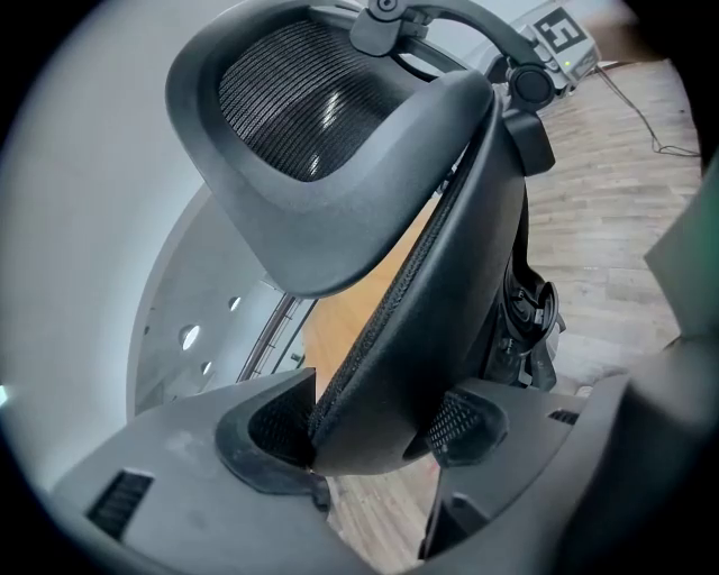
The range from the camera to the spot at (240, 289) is 4.938 meters.
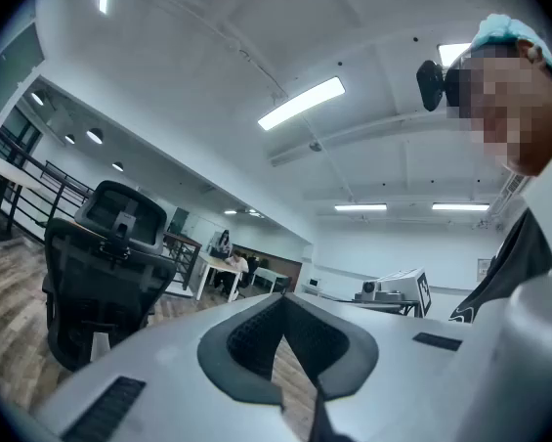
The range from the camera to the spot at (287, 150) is 2.957 meters.
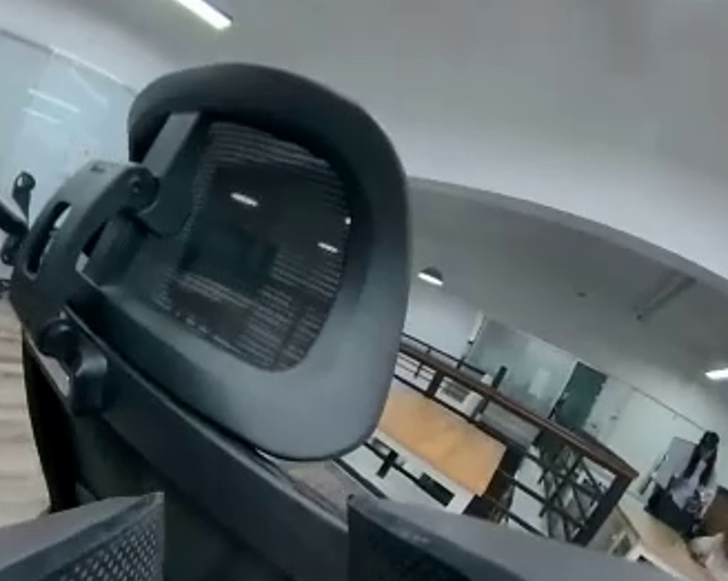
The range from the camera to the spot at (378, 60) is 3.047 meters.
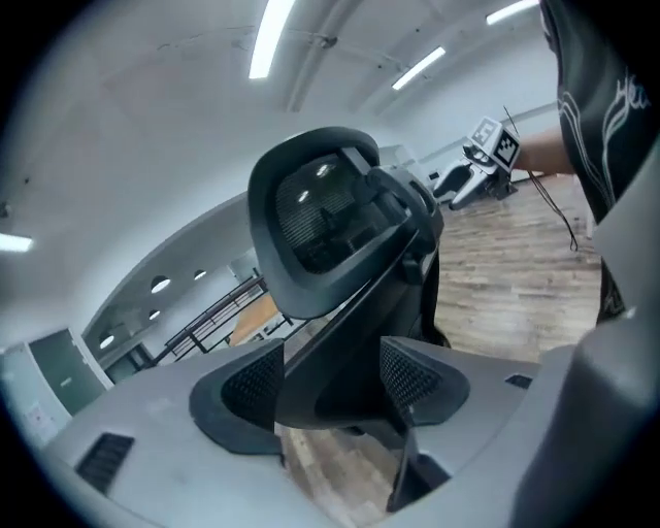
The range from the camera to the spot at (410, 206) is 0.156 meters.
